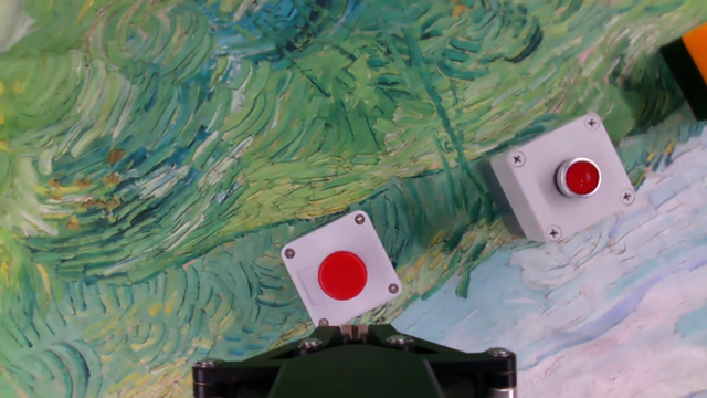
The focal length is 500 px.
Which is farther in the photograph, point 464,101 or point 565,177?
point 464,101

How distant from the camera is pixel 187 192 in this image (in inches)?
17.01

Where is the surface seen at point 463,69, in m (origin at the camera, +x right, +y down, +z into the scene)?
(0.093, -0.120, 0.440)

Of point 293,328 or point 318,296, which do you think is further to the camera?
point 293,328

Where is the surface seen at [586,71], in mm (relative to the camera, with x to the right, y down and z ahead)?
(202, -119, 444)

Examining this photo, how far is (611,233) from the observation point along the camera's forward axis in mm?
446

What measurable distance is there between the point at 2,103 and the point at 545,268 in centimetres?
49.0

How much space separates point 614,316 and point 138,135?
0.446 meters

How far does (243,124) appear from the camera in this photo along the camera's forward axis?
0.433 meters

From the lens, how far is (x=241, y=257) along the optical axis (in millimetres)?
434

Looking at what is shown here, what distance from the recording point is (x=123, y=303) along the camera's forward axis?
16.95 inches

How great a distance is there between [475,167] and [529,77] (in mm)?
93

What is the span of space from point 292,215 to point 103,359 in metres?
0.203

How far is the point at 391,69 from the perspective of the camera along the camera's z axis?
1.436ft

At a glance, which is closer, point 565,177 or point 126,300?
point 565,177

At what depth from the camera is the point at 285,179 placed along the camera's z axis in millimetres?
435

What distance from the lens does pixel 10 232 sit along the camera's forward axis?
1.395ft

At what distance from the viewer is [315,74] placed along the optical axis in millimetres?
435

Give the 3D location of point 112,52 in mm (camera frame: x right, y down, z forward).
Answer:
(-210, -131, 428)

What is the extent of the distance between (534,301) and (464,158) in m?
0.141

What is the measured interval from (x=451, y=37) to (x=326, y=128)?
0.446 feet
